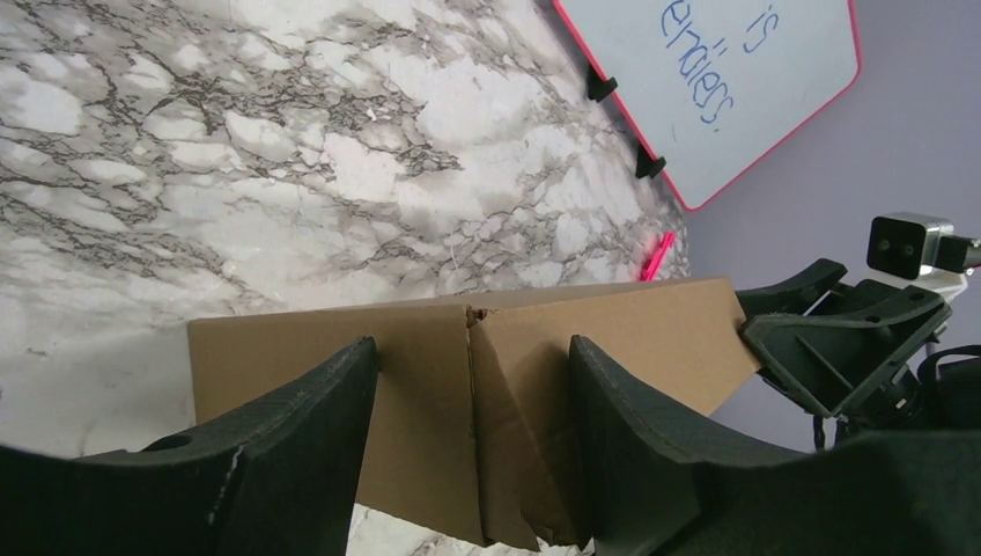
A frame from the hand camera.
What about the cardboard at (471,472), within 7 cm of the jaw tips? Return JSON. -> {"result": true}
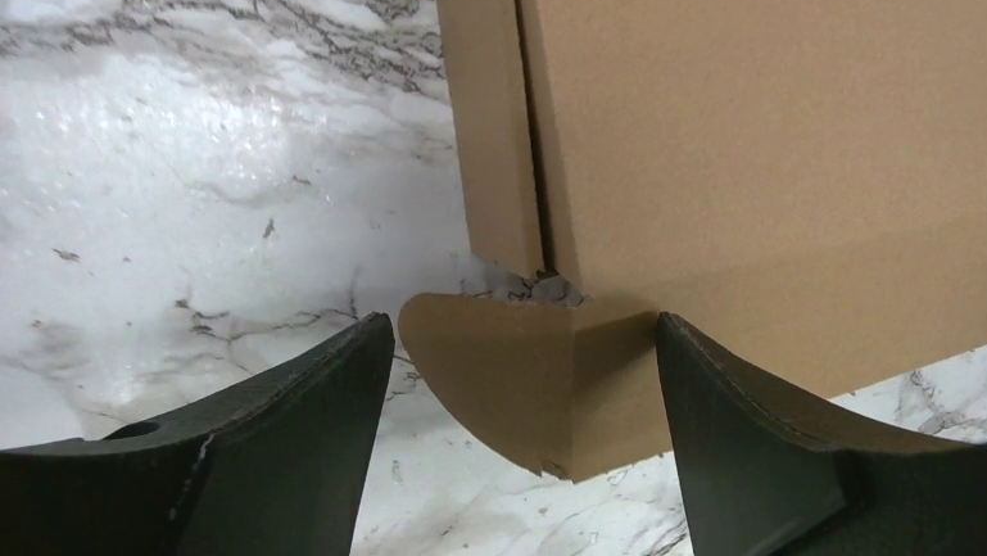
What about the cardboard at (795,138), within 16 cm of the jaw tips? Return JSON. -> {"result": true}
